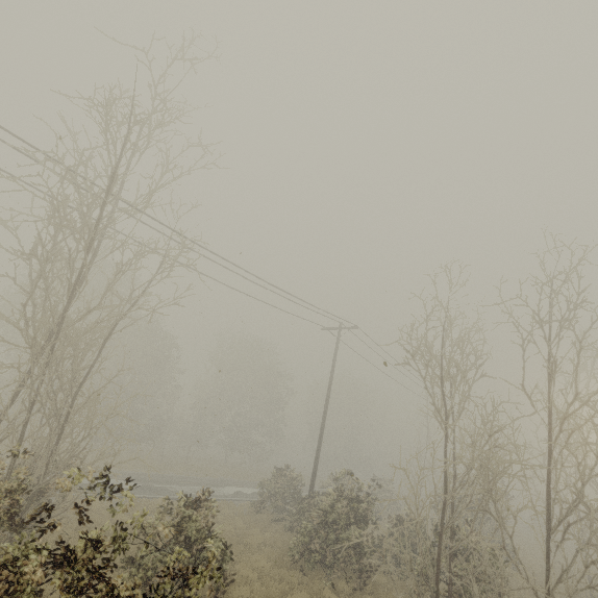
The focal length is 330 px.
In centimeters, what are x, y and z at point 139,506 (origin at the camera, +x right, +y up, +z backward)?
(-721, -946, -1534)

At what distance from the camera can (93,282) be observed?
32.4 meters

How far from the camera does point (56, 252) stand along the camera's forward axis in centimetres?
1014

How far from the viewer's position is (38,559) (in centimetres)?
385

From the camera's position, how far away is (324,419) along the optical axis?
2000 cm

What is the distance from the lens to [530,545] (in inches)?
1168

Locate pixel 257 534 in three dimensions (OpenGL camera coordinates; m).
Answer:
(-1.94, -11.33, -16.10)

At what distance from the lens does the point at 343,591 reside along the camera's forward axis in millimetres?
11962

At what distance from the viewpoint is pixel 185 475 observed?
97.5 ft

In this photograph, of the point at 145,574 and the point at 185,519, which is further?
the point at 185,519

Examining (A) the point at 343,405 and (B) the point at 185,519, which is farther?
(A) the point at 343,405

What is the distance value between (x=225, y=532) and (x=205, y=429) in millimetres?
23132

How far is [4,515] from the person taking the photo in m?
6.42

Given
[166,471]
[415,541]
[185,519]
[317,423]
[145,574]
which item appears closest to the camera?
[145,574]

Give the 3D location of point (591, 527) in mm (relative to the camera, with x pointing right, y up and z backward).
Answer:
(5981, -4709, -6766)

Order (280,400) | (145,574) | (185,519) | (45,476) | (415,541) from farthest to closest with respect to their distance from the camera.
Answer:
1. (280,400)
2. (415,541)
3. (45,476)
4. (185,519)
5. (145,574)

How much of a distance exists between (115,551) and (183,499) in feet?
18.4

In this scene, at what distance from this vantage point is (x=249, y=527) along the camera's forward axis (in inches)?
671

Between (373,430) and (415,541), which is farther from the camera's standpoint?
(373,430)
